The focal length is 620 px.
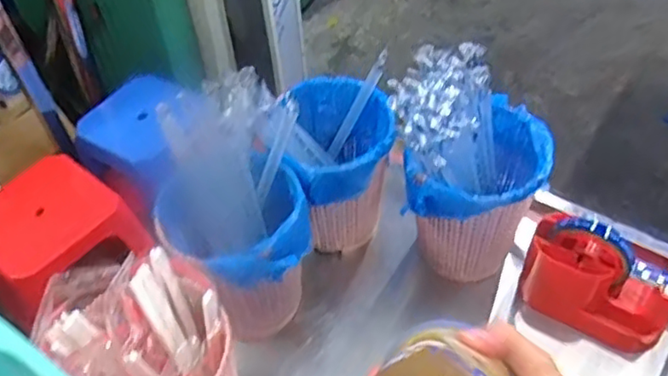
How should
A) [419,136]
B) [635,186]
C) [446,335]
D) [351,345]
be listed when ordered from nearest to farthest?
[446,335], [419,136], [351,345], [635,186]

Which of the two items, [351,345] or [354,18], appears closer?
[351,345]

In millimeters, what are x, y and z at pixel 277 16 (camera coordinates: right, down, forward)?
(-164, -495, 1798)

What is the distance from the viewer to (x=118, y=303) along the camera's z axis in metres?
0.516

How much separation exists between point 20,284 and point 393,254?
813 millimetres

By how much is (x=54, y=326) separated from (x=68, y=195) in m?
0.933

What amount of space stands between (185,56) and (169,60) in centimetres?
4.6

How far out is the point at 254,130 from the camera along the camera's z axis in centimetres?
61.8

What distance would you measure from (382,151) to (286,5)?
1.255m

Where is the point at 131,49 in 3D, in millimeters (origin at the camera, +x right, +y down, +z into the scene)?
(-511, -351, 1569)

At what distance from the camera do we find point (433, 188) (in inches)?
23.69

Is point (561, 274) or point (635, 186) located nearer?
point (561, 274)

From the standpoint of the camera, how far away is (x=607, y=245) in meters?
0.610

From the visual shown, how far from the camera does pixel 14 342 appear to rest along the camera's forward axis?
43.6cm

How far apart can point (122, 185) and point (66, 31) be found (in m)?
0.411

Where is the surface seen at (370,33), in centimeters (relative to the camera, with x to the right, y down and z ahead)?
(13.8, -58.7, 236.8)

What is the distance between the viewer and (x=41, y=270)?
119.0cm

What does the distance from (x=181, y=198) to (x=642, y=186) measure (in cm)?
190.8

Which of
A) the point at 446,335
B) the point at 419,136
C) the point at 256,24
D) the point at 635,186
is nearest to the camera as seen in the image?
the point at 446,335

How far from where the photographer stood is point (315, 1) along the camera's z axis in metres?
2.635

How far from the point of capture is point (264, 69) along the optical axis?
6.735 feet

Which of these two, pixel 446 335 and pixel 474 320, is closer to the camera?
pixel 446 335

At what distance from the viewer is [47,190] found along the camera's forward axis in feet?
4.453
